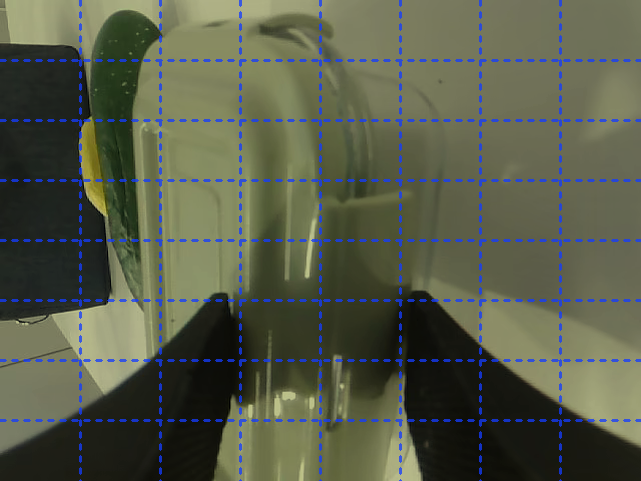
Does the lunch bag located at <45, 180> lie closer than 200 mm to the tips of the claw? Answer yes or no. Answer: no
